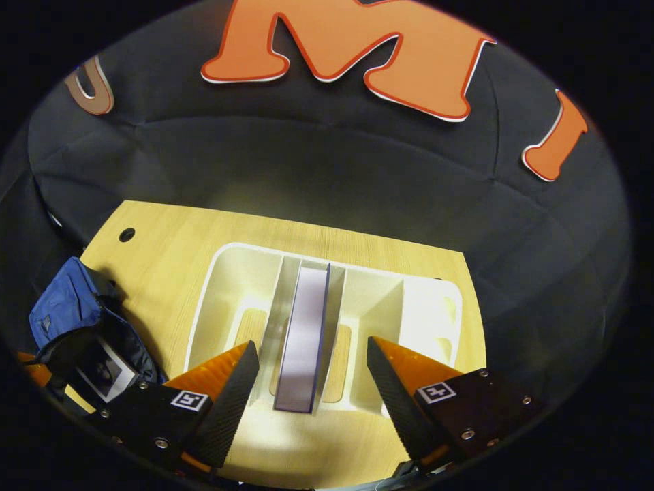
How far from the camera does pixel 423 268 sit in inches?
20.93

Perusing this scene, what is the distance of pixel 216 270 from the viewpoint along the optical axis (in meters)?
0.260

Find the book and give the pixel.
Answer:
[302, 334]

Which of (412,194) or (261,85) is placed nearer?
(261,85)

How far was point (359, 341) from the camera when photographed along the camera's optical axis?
0.369 metres

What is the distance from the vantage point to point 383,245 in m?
0.556

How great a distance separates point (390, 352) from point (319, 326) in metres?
0.072

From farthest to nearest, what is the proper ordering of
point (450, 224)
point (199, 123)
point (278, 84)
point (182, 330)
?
point (450, 224), point (182, 330), point (199, 123), point (278, 84)

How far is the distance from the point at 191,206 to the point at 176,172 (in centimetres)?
15.8

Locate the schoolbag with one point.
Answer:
(67, 307)

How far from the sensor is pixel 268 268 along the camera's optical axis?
296mm

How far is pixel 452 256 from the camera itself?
581 millimetres

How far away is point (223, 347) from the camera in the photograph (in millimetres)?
317

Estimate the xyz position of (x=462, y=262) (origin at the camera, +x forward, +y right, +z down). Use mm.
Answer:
(575, 415, 54)

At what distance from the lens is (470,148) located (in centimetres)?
26.4

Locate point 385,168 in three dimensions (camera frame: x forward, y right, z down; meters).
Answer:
(0.349, 0.102, -0.149)

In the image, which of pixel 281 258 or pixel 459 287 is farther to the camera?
pixel 459 287

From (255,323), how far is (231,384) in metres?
0.306

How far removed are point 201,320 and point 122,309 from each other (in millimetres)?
300
